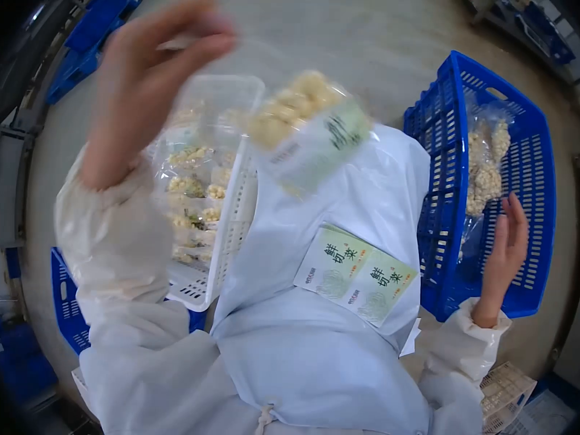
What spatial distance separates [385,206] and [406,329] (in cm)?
25.3

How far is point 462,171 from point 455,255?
169mm

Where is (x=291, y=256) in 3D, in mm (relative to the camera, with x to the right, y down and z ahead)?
(3, 60, 337)

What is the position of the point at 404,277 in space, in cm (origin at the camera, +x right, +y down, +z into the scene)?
(17.9, 9.4, 30.7)

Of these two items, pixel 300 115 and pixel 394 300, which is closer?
pixel 300 115

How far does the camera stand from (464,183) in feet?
1.11

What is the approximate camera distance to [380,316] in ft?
1.10

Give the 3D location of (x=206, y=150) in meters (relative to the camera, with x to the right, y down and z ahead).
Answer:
(-0.255, -0.205, 0.625)

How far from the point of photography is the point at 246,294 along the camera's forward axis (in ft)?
1.16

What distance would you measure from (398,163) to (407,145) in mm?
41

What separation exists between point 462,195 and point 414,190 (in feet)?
0.52

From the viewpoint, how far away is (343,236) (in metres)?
0.34

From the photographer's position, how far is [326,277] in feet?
1.19

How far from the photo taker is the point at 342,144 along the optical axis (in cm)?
22.4

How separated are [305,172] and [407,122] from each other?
0.69 m

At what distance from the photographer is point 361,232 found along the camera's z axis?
32.2cm

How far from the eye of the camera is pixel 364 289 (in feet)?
1.12

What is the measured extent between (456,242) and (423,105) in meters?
0.47

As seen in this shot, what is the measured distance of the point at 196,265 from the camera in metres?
0.74
